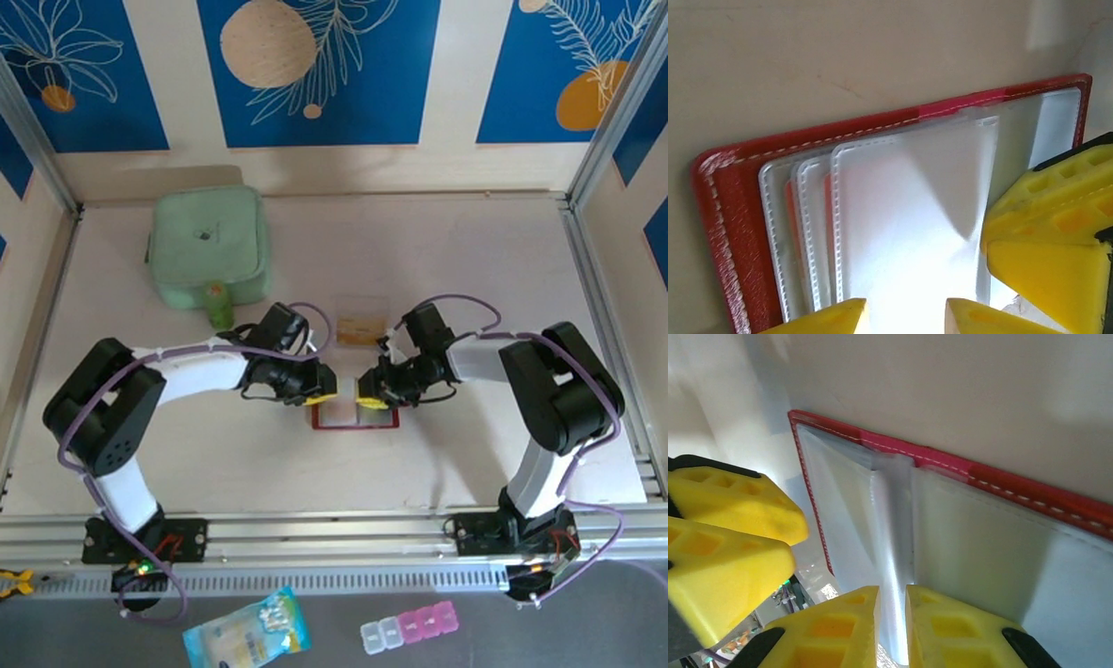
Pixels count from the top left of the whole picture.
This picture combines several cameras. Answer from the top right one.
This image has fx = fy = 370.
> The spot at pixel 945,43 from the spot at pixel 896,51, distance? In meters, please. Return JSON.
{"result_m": 0.018}
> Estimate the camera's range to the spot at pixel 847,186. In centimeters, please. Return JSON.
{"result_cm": 9.1}
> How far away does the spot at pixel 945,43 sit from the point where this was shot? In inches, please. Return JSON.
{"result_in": 4.2}
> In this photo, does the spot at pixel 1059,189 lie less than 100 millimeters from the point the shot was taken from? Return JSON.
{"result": false}
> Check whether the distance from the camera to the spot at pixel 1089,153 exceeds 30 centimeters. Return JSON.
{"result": false}
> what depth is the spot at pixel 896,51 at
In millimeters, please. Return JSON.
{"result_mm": 98}
